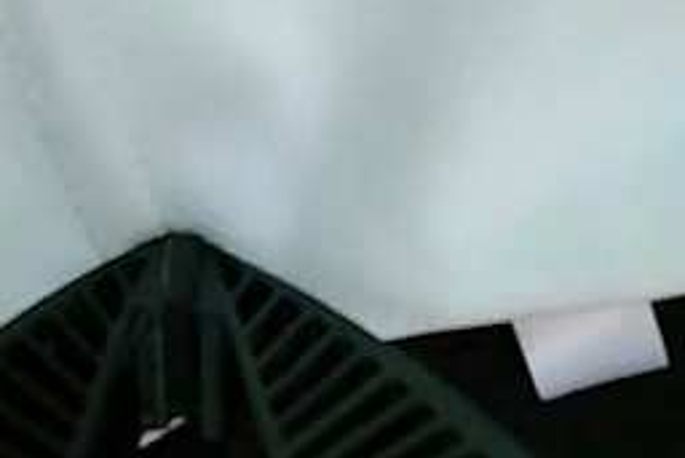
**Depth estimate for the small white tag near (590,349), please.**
15.8 cm

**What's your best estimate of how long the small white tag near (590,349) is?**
1.7 cm

